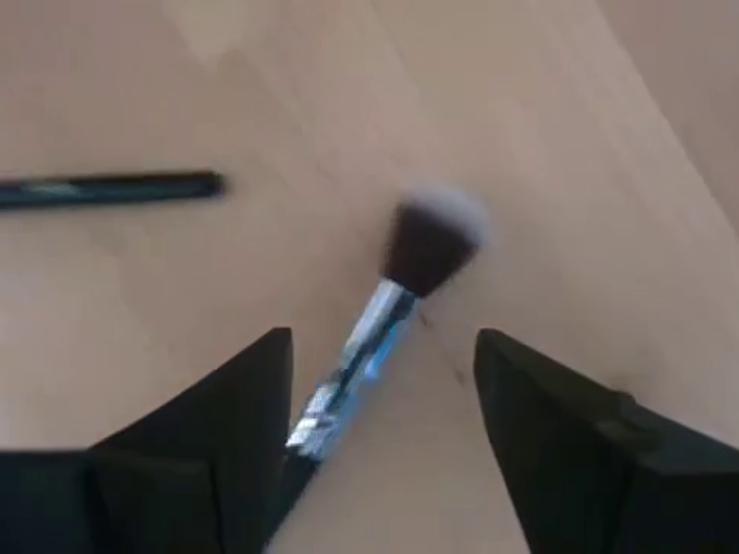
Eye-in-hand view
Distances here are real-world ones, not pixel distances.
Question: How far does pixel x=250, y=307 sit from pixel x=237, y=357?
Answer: 31 millimeters

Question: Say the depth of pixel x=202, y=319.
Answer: 117 millimeters

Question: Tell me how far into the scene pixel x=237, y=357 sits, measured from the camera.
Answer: 87 millimeters

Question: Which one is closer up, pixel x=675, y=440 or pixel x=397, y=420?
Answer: pixel x=675, y=440

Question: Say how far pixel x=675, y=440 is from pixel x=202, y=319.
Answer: 94 millimeters

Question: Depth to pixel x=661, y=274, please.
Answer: 114 millimeters

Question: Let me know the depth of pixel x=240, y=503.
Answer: 70 millimeters

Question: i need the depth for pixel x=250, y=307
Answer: 117 millimeters

